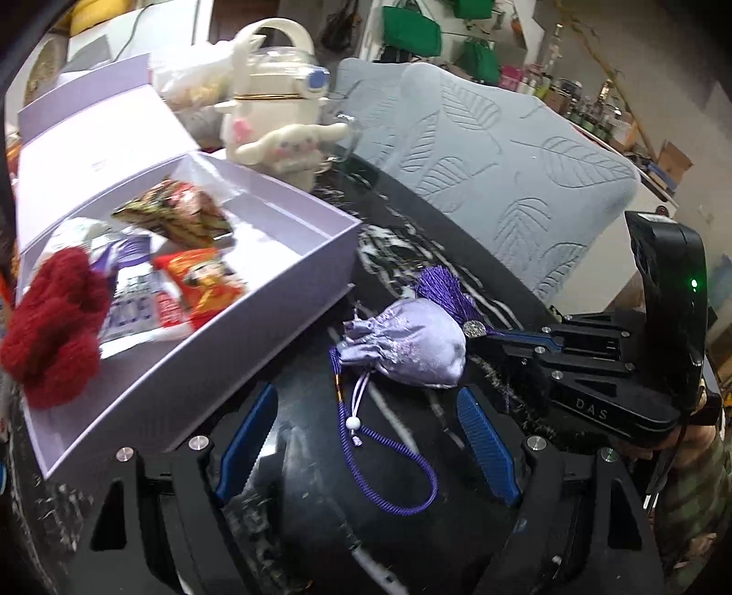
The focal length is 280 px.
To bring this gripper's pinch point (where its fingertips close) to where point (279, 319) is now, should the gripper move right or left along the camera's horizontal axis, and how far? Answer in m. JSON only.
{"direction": "left", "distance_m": 0.045}

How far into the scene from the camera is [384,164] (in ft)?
1.561

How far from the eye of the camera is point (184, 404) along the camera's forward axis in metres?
0.107

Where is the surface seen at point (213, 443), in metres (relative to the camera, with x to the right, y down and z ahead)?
(-0.047, 0.041, 0.071)

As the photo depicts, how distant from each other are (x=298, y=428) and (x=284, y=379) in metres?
0.031

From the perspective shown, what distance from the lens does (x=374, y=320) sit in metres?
0.155

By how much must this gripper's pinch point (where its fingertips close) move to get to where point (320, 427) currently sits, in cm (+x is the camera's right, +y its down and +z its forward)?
(-2.3, 2.8, 0.9)

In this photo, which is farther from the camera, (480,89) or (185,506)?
(480,89)

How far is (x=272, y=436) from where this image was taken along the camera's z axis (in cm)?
13.1

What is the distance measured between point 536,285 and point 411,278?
0.241 metres

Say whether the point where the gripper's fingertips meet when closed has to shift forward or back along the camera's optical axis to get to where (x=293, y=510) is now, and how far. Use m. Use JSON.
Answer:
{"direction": "back", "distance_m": 0.022}

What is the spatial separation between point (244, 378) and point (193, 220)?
117mm

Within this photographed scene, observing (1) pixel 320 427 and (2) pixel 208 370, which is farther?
(1) pixel 320 427

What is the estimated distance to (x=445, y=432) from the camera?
149 millimetres

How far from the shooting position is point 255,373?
0.495 feet

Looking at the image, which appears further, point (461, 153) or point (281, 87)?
point (461, 153)

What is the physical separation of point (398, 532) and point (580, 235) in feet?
1.318

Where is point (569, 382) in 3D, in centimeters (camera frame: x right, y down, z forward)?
(10.8, 3.8, 11.6)

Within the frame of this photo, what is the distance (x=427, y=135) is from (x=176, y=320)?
1.535 ft

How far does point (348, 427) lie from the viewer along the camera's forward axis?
0.142m

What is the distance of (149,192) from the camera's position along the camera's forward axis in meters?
0.153

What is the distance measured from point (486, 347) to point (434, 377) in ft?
0.197

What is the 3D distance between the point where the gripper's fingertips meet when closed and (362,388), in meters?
0.031

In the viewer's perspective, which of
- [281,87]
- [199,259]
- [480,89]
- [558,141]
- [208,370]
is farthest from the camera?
[480,89]

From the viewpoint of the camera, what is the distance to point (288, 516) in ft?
0.345

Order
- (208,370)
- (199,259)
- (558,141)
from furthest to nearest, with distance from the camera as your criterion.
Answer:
(558,141), (199,259), (208,370)

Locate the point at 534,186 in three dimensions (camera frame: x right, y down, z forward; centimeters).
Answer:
(24.9, -18.2, 32.9)
